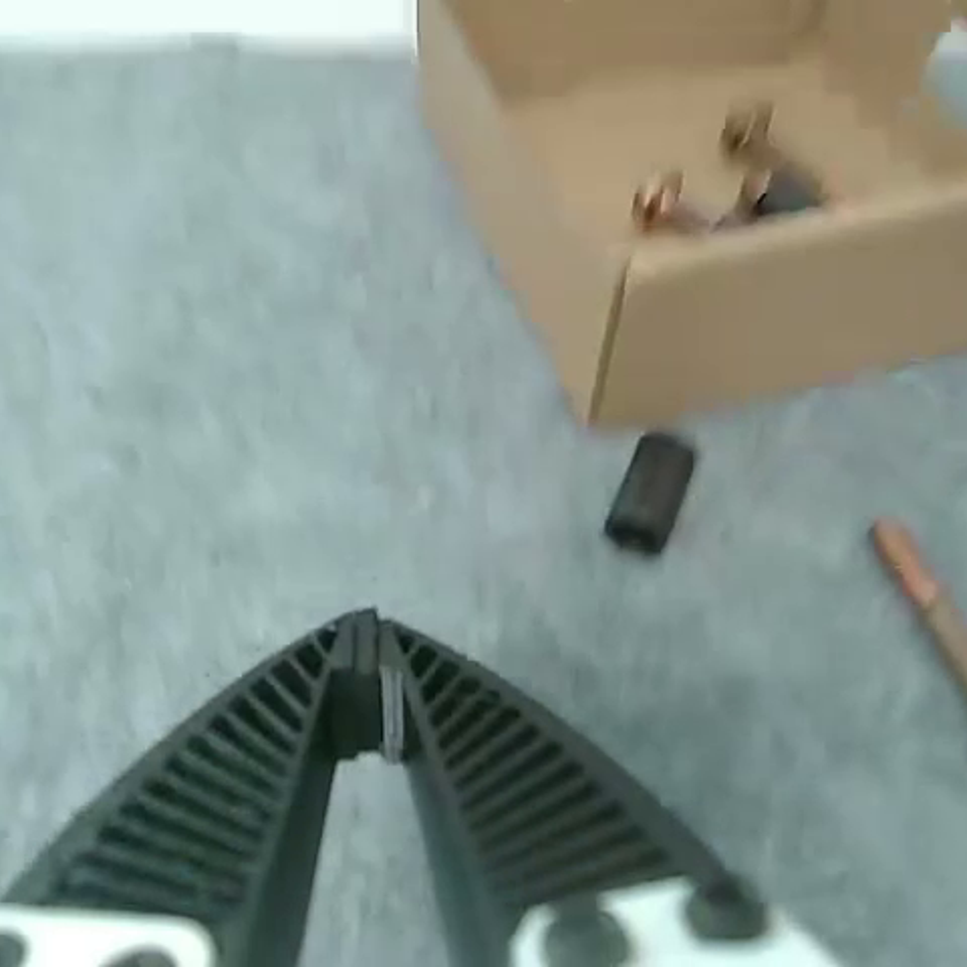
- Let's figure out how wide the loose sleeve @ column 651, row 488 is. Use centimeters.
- About 1.8 centimeters.
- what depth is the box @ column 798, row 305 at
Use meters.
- About 0.262 meters.
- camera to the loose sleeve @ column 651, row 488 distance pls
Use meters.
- About 0.258 meters.
